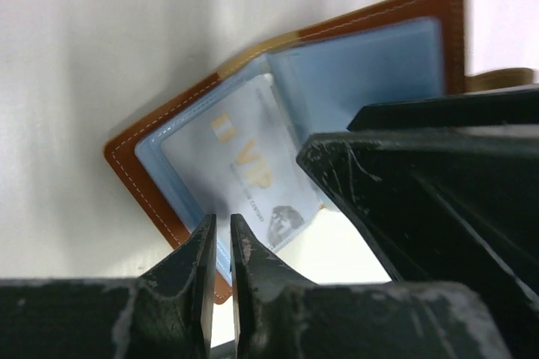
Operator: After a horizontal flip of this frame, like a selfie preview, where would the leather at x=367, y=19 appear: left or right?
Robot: left
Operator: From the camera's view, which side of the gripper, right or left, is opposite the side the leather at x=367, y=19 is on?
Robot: left
